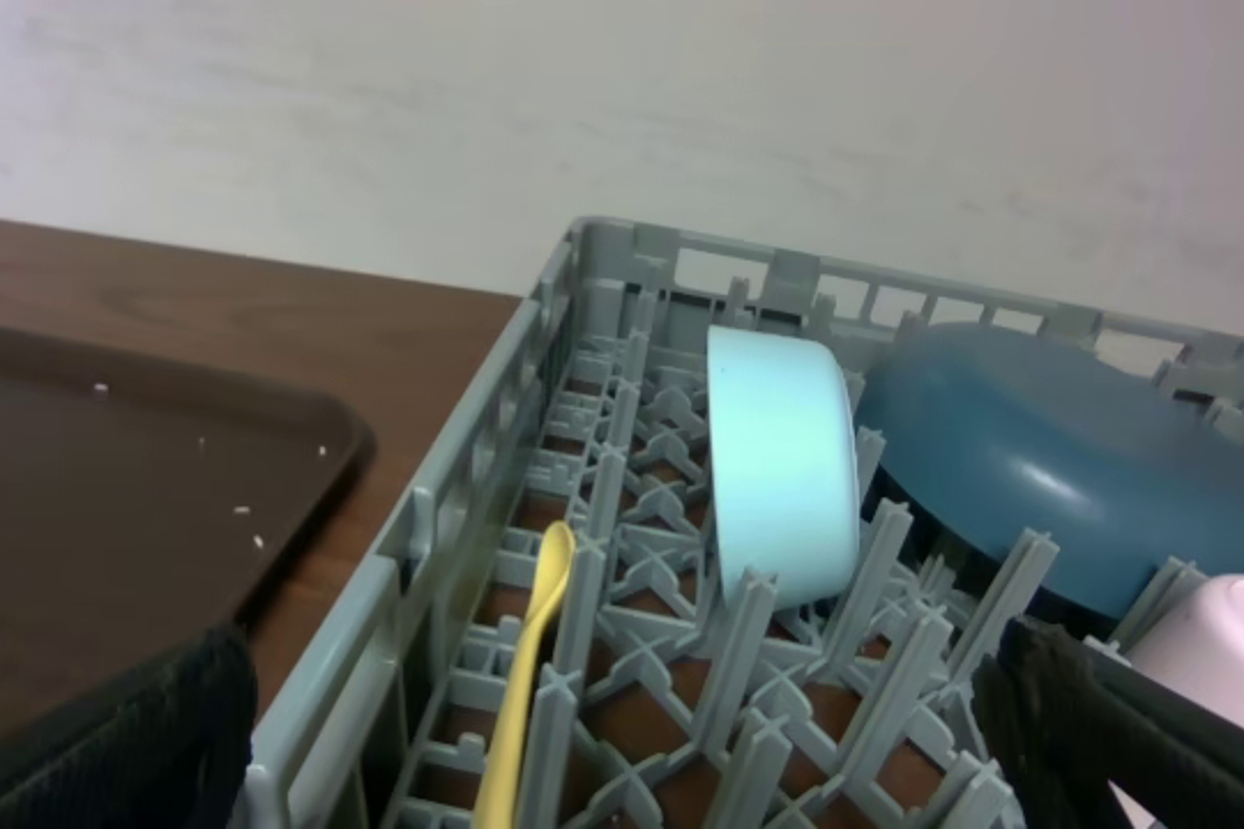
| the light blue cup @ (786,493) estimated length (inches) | 4 |
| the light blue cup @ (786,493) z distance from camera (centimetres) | 25 |
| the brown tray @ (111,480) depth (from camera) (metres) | 0.36 |
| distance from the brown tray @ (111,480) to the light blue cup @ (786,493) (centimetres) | 32 |
